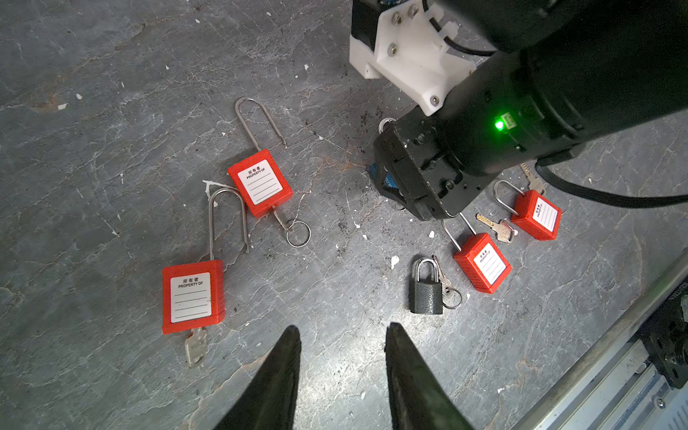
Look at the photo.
[request] In this picture, how far from the camera is the loose key at (497,227)? (in cm) Leave out the unit.
[reply] 28.0
[request] Looking at this photo, is pixel (165,181) farther from the camera than pixel (556,86)? Answer yes or no.
[reply] Yes.
[request] Tell me how far into the scene pixel (503,224) sits, measured from the camera. (in cm) Leave out the unit.
[reply] 28.3
